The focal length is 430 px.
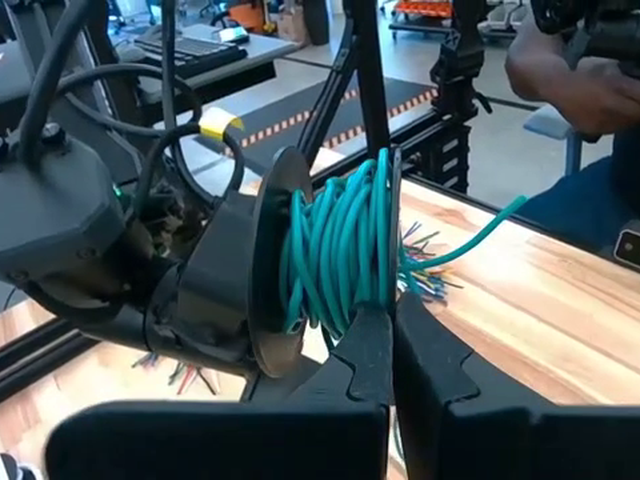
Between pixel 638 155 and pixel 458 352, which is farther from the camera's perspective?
pixel 638 155

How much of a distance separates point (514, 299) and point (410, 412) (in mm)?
467

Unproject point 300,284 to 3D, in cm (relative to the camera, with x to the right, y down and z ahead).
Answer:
(-0.6, 1.3, 13.0)

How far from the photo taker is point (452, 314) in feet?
1.631

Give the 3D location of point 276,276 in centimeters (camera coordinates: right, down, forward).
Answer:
(-1.3, 1.2, 13.9)

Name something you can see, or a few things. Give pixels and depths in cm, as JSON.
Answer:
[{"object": "coil", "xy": [342, 247], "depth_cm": 12.1}]

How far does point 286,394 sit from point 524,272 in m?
0.414

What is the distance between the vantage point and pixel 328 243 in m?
0.125

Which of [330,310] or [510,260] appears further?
[510,260]

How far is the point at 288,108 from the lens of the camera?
9.574ft

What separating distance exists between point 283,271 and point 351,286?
0.085ft

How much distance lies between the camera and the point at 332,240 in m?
0.125

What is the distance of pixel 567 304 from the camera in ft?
1.546

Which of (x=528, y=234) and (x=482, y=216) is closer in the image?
(x=528, y=234)

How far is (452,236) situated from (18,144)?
514mm

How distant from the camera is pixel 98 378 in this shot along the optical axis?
525 mm

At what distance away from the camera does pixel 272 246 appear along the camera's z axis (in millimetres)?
137

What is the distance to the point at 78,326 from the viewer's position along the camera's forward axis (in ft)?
0.810
